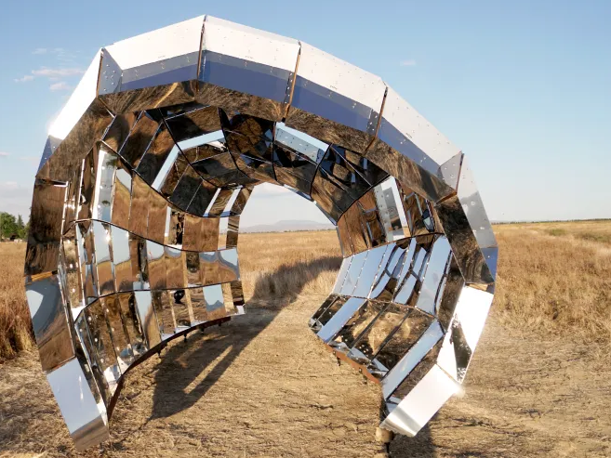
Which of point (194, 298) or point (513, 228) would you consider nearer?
point (194, 298)

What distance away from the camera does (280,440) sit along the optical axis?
500cm

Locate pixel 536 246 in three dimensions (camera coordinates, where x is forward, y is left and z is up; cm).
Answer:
(2414, -984, -71)

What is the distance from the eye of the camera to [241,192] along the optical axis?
29.1 ft

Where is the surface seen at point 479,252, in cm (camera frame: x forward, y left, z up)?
(426, -132, -17)

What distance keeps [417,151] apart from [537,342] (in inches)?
245

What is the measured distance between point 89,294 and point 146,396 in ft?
6.26

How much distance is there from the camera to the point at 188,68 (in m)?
3.27

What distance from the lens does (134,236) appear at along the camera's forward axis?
602cm

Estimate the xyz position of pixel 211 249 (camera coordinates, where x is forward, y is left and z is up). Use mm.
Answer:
(8457, 1533, -328)

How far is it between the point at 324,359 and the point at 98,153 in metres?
4.65

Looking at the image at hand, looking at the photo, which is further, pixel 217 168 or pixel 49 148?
pixel 217 168

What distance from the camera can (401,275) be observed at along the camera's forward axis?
230 inches

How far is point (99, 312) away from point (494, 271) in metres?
3.58

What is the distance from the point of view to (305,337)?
361 inches

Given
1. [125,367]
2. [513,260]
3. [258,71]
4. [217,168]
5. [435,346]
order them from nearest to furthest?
[258,71]
[435,346]
[125,367]
[217,168]
[513,260]

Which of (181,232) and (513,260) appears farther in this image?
(513,260)

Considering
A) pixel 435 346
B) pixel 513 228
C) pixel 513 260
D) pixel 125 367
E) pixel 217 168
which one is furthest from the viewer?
pixel 513 228

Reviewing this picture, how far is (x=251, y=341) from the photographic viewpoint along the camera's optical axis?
29.3ft

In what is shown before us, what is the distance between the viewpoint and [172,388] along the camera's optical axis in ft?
21.2

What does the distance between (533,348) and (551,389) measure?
6.35ft

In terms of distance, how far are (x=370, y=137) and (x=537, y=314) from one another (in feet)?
26.3

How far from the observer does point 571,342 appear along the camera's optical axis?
8.71m
